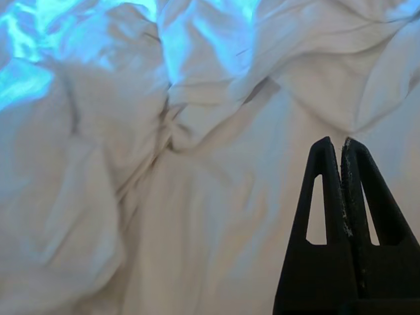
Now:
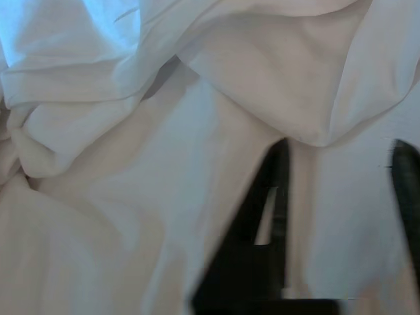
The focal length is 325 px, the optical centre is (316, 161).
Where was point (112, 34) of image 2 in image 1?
[230, 65]
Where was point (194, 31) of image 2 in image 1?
[280, 62]
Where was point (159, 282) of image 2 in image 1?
[254, 201]
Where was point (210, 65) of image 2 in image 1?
[287, 82]
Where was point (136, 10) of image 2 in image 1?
[247, 50]
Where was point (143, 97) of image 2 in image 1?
[244, 101]
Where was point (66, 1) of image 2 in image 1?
[204, 46]
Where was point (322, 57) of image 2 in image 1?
[355, 78]
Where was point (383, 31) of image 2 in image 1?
[393, 62]
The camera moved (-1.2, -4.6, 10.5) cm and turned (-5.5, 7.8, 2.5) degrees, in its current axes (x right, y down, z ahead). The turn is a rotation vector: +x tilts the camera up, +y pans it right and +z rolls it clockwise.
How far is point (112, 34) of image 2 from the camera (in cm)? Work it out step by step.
Match in image 1: (230, 65)
Lens distortion: small
Without the rotation = (230, 65) rotated by (5.5, -7.8, -2.5) degrees = (171, 29)
Shift in x = 171 - 112 = 59 px
Pixels from centre = 171 - 316 = -145 px
Depth = (focal length × move right - pixels from centre × move ahead) / shift = (325 × (-1.2) - (-145) × 10.5) / 59 = (-390 - (-1522.5)) / 59 = 1132.5 / 59 = 19.2 cm
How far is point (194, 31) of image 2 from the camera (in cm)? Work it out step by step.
Match in image 1: (280, 62)
Lens distortion: small
Without the rotation = (280, 62) rotated by (5.5, -7.8, -2.5) degrees = (227, 26)
Shift in x = 227 - 194 = 33 px
Pixels from centre = 227 - 316 = -89 px
Depth = (focal length × move right - pixels from centre × move ahead) / shift = (325 × (-1.2) - (-89) × 10.5) / 33 = (-390 - (-934.5)) / 33 = 544.5 / 33 = 16.5 cm
